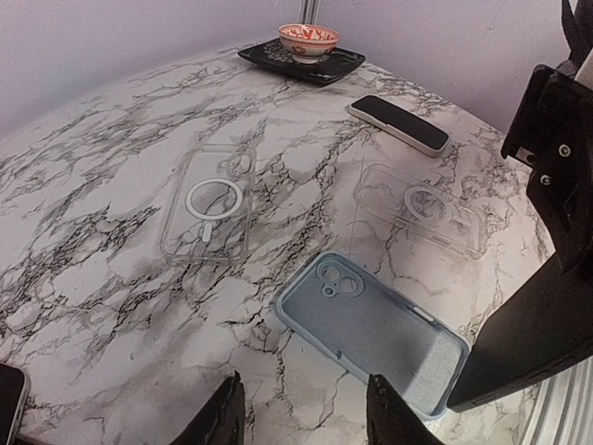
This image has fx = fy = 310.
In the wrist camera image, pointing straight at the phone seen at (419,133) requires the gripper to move up.
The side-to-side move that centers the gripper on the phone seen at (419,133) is 6.4 inches to the right.
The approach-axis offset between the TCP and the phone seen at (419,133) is 14.4 inches.
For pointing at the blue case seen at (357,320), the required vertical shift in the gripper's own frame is down.
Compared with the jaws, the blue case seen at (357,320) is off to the right.
